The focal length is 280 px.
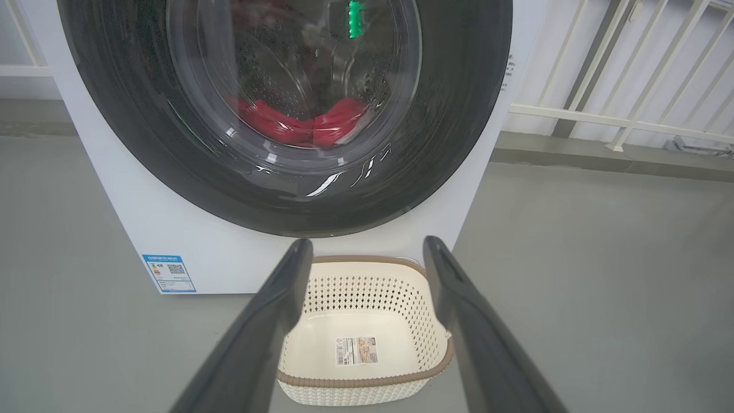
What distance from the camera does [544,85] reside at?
127.9 centimetres

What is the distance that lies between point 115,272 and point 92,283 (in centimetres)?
4.1

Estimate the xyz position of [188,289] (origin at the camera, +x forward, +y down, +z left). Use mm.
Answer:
(558, 138, 361)

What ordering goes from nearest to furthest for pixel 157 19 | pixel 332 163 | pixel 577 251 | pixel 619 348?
1. pixel 157 19
2. pixel 332 163
3. pixel 619 348
4. pixel 577 251

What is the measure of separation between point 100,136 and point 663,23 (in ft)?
6.262

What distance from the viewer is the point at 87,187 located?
2.396 ft

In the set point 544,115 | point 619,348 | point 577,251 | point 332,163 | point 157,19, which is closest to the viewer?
point 157,19

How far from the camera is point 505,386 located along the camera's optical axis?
0.062 meters

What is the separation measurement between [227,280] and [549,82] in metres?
1.496

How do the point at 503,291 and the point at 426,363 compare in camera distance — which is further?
the point at 503,291

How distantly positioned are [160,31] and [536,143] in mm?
1576

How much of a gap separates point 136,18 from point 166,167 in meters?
0.168

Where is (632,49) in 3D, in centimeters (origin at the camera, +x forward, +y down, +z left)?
(116.1, -75.6, -116.5)

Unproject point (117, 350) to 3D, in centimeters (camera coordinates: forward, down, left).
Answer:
(45.4, 21.9, 42.4)

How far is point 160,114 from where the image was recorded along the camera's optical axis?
1.108 feet

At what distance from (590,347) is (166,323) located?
92.0 centimetres

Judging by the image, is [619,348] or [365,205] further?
[619,348]

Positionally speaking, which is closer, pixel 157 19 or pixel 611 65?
pixel 157 19

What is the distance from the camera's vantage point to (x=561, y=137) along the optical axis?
1451mm

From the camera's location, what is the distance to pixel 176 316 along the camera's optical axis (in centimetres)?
52.1

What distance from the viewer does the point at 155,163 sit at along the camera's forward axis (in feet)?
1.153

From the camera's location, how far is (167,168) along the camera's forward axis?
0.364 metres

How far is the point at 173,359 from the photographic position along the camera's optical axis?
0.464 meters
